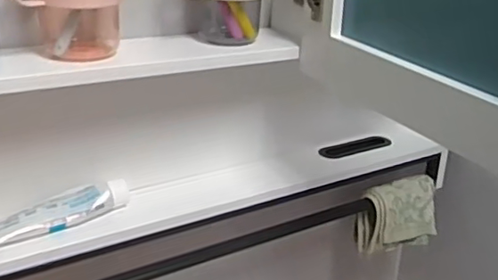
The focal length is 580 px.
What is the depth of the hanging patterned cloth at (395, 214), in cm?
93.9
